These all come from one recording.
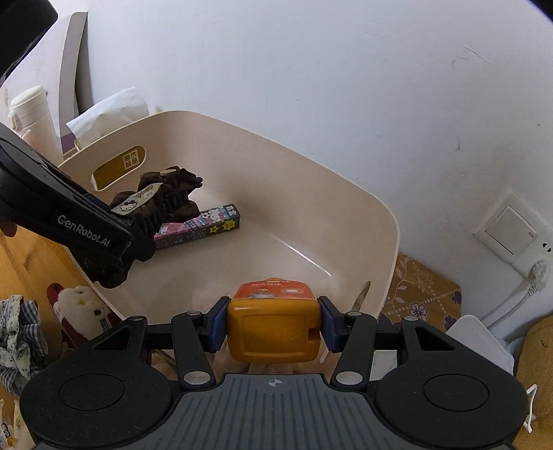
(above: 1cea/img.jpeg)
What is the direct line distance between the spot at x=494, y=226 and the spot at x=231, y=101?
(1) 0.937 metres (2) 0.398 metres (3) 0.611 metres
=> 2
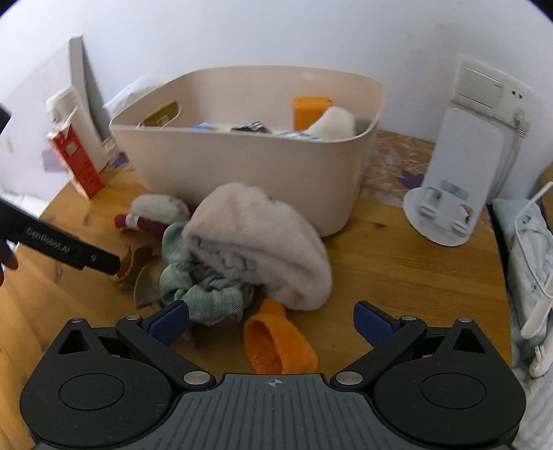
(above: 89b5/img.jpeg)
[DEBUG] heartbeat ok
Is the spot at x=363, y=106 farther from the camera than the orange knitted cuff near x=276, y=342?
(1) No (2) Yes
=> 2
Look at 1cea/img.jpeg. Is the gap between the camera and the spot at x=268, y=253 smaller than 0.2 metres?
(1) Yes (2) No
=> 2
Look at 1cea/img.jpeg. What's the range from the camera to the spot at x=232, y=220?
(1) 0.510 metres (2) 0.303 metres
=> 2
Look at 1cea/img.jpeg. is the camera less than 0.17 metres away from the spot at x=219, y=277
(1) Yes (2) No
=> 2
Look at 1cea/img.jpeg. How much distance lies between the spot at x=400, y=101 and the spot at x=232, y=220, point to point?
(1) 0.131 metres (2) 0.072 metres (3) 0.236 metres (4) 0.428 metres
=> 3
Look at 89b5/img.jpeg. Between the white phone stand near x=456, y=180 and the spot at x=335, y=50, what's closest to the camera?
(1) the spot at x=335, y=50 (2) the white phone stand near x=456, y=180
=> 2
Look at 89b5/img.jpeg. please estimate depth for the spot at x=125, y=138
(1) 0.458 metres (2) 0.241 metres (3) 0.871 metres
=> 2
